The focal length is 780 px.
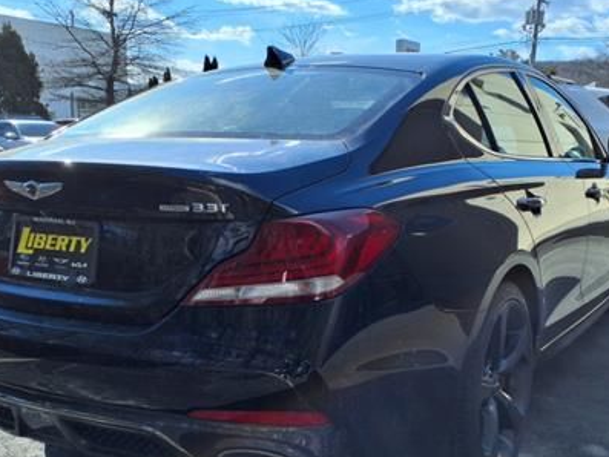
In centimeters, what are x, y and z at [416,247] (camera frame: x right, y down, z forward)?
(34, 6, 237)

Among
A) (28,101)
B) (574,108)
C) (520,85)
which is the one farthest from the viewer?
(28,101)

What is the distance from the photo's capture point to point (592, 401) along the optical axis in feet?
13.1

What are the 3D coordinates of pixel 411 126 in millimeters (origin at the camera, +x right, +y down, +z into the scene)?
(369, -349, 2715)

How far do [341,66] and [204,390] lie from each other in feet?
5.86

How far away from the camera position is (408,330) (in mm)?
2313

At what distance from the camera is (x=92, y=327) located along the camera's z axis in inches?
88.2

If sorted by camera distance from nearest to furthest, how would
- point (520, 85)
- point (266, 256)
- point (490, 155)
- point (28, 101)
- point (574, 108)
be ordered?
point (266, 256), point (490, 155), point (520, 85), point (574, 108), point (28, 101)

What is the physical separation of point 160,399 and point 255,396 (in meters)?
0.27

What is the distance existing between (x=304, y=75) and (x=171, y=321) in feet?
5.08

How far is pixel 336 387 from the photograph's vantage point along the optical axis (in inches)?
82.3

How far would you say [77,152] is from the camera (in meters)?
2.52

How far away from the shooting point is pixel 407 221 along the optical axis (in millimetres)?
2355

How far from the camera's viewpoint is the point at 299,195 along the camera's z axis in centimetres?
216

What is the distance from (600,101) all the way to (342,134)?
822 centimetres

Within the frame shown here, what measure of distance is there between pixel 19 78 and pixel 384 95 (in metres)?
40.5

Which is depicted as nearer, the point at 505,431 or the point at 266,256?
the point at 266,256

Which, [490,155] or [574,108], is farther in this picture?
[574,108]

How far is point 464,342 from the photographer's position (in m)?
2.56

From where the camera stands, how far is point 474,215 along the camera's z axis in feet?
8.97

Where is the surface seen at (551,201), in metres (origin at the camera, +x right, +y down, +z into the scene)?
(1.08, -0.12, 3.45)

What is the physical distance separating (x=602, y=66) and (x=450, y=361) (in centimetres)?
7893

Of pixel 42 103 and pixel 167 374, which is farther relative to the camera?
pixel 42 103
